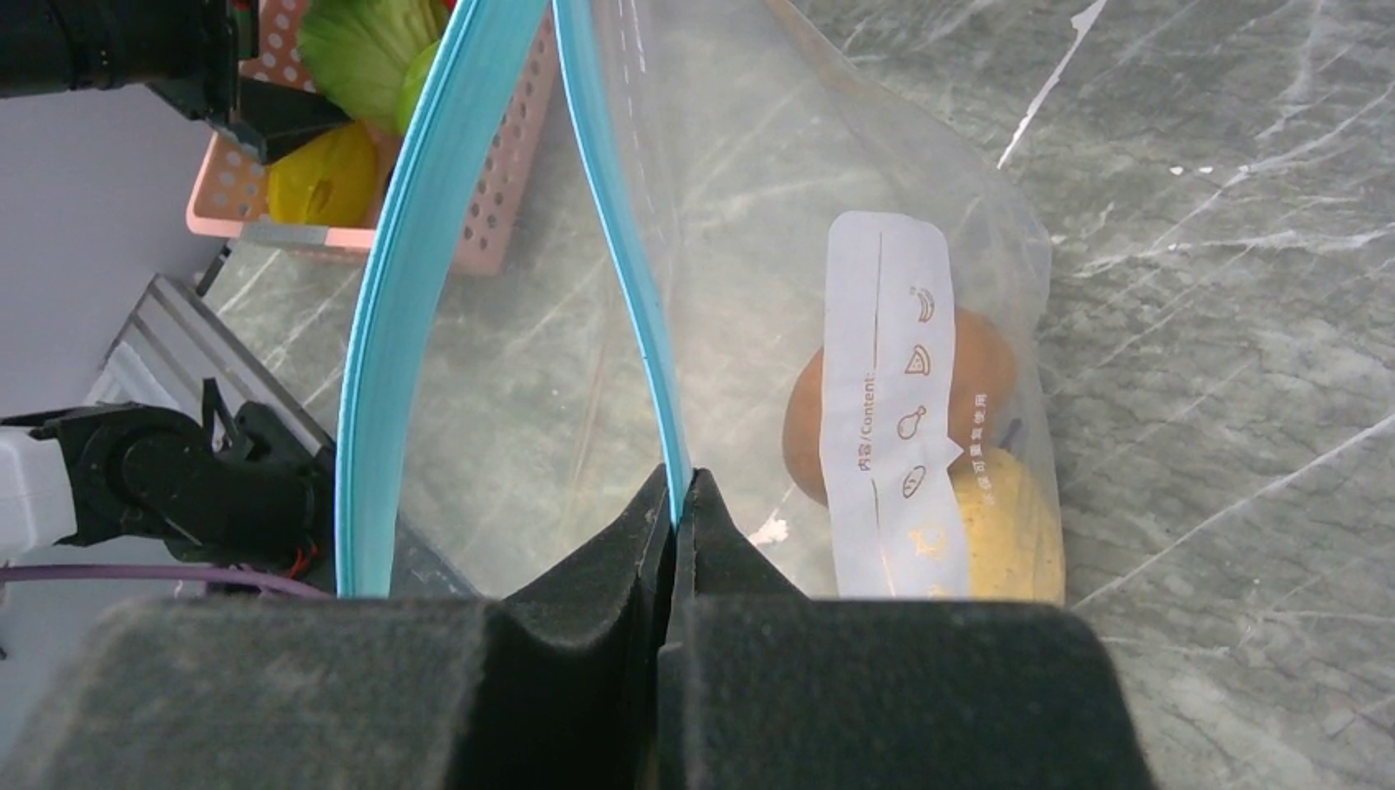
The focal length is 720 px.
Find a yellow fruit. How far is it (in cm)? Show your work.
Pixel: (321, 181)
Edges: (268, 174), (375, 174)
Size in pixels = 375 - 268 = 107 px
True size ≈ 6.8 cm
Depth = focal length × true size / size in pixels = 720 × 6.8 / 107 = 45.8 cm
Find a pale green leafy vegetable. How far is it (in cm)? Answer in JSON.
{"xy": [366, 37], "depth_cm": 42.8}
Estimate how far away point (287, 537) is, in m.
0.43
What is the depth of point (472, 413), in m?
0.43
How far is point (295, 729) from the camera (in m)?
0.03
